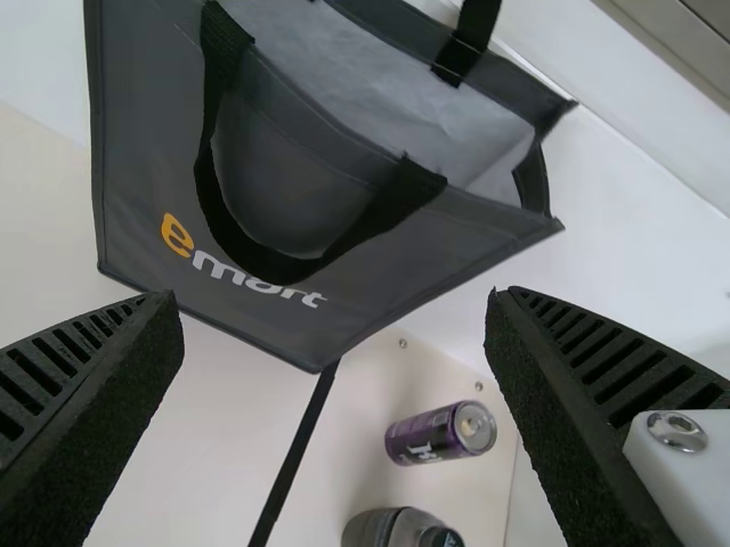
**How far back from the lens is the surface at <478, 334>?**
The camera is 61.8 cm from the surface at <478, 334>.

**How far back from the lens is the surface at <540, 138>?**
The camera is 32.8 cm from the surface at <540, 138>.

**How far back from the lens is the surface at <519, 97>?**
The camera is 32.6 cm from the surface at <519, 97>.

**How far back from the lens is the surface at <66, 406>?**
The camera is 7.2 cm from the surface at <66, 406>.

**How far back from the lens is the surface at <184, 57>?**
The camera is 23.6 cm from the surface at <184, 57>.

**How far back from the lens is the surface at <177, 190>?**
The camera is 31.9 cm from the surface at <177, 190>.

